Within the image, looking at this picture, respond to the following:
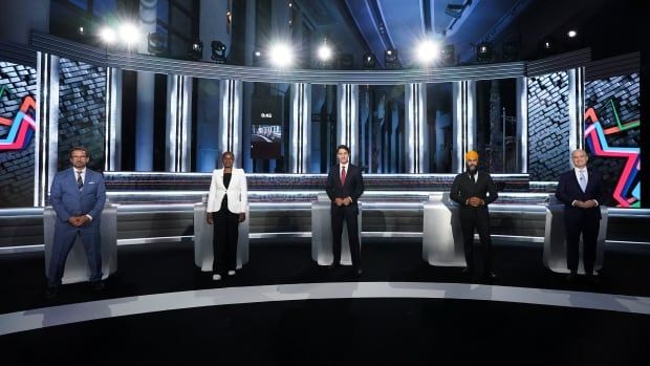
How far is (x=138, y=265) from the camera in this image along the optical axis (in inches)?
165

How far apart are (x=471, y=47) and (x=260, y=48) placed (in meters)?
6.64

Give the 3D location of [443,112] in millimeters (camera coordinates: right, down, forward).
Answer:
(2674, -1578, 8203)

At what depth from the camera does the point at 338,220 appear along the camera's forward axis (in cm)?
379

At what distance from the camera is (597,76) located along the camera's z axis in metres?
6.54

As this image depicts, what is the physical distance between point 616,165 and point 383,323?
20.0 feet

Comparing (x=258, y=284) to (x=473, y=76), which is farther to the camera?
(x=473, y=76)

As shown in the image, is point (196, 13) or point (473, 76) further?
point (196, 13)

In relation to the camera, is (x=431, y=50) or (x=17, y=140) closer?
(x=17, y=140)

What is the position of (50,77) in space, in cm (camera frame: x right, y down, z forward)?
(-473, -183, 630)

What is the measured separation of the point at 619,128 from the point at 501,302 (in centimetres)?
526

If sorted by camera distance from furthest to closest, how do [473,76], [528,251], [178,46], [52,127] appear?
[178,46] → [473,76] → [52,127] → [528,251]

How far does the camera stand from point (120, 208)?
562 cm

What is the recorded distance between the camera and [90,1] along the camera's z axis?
23.8 ft

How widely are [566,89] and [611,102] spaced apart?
82cm

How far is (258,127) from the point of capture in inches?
337

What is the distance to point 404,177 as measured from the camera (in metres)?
8.17

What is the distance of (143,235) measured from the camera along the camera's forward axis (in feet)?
18.7

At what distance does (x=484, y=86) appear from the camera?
7.92 meters

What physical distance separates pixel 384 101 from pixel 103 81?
5.92 meters

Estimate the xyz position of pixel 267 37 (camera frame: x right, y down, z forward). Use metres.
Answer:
(-1.80, -4.58, 11.48)

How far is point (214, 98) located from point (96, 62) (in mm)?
2503

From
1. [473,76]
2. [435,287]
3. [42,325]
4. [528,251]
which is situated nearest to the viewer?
[42,325]
